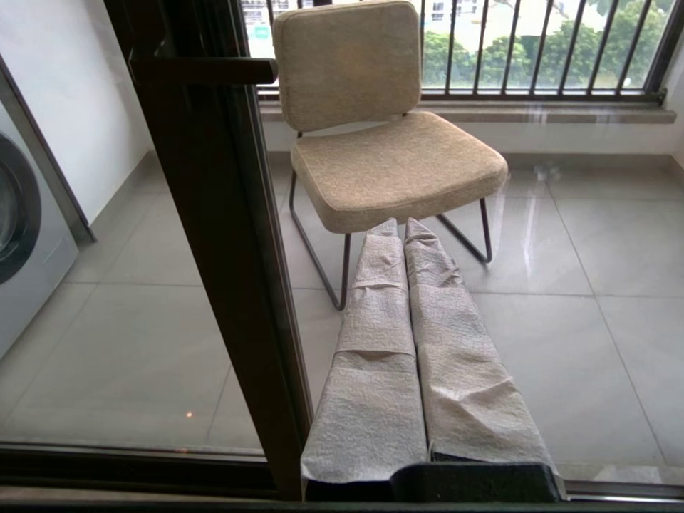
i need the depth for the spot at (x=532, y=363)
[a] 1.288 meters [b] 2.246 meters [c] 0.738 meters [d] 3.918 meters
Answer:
a
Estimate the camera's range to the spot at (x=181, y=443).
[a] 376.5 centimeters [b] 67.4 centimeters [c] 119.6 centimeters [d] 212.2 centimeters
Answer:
c
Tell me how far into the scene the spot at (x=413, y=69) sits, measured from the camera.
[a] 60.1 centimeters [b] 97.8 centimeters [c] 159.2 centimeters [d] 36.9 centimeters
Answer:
c
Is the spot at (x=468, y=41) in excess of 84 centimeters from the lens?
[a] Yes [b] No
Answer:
a
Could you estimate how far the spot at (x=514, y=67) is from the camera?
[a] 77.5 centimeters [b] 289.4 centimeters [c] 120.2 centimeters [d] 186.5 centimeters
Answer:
d
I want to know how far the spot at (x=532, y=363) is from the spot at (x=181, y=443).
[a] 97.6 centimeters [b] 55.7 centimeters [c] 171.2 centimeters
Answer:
a
